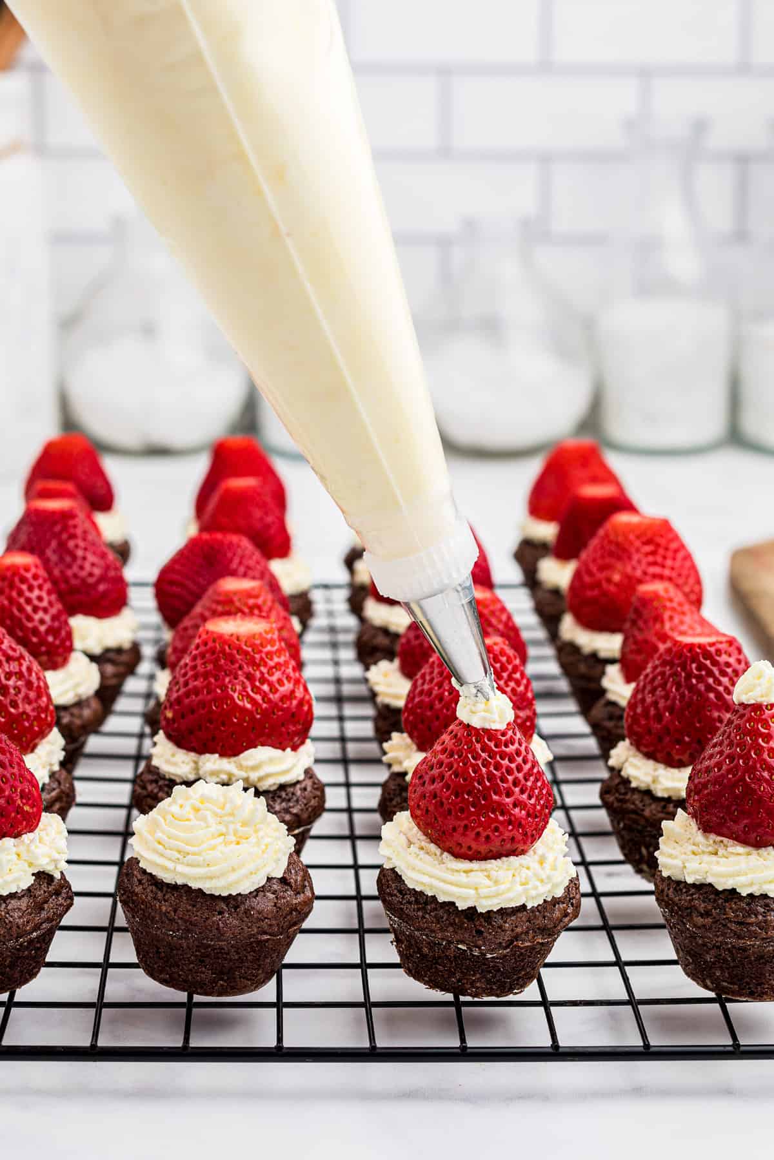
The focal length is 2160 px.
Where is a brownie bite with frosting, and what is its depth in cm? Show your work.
Position in the image: (213, 891)
Edges: (207, 782), (218, 995)
Span in the image = √((218 - 207)² + (995 - 782)²) = 213 px
True span ≈ 5.1 cm
Distance from the camera = focal length × true span / span in the image = 2160 × 5.1 / 213 = 51.7 cm
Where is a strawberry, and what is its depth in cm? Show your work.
Position in the image: (237, 691)
Edges: (164, 703), (304, 681)
Span in the image = √((304 - 164)² + (703 - 681)²) = 142 px
True span ≈ 3.7 cm
Distance from the camera = focal length × true span / span in the image = 2160 × 3.7 / 142 = 56.3 cm
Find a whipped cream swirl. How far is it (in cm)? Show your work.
Position in the image: (482, 874)
Edges: (380, 852), (575, 876)
Span in the image = √((575 - 380)² + (876 - 852)²) = 196 px
True span ≈ 4.7 cm
Distance from the camera = focal length × true span / span in the image = 2160 × 4.7 / 196 = 51.8 cm
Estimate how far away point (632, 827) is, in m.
0.573
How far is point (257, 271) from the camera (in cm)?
37.8
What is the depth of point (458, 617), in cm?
42.6
